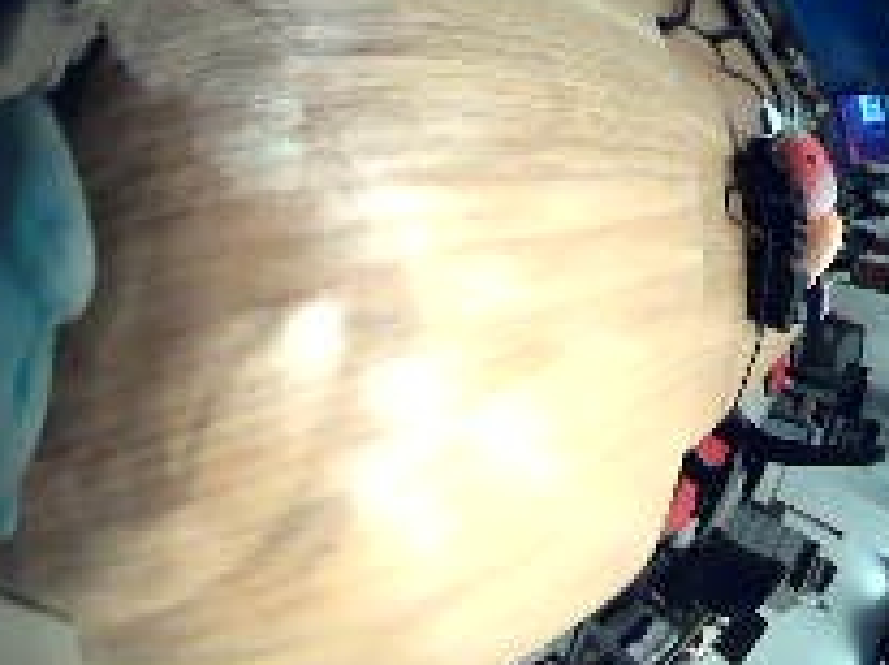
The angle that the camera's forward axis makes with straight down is 26 deg.
